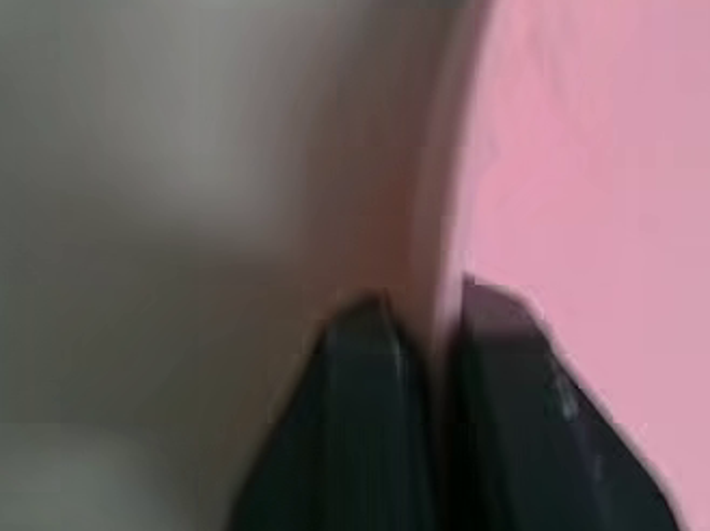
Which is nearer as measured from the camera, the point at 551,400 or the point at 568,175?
the point at 551,400

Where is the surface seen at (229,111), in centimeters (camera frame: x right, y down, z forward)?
(-1.8, -2.3, 12.3)

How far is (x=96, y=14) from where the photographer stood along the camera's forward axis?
11.5cm

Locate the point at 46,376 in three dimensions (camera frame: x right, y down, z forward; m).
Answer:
(-0.037, 0.013, 0.100)

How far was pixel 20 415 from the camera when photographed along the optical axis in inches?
3.82

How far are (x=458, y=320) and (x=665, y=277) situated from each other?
6.7cm

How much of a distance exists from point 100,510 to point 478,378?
0.05m

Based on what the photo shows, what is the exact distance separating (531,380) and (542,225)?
5.2 centimetres

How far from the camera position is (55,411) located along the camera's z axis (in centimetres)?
9.9

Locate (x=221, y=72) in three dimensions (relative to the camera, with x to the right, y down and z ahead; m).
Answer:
(-0.020, -0.028, 0.124)

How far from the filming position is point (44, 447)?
0.10 metres

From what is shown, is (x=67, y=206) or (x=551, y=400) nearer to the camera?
(x=551, y=400)

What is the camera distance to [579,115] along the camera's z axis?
0.13 m

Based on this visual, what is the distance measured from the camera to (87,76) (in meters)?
0.11

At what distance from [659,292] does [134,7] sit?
0.293 ft

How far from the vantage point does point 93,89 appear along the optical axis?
4.41 inches

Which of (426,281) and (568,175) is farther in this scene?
(568,175)

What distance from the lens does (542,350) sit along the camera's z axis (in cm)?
7.5

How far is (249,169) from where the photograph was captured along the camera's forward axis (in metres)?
0.12

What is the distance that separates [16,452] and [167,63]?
0.185 ft
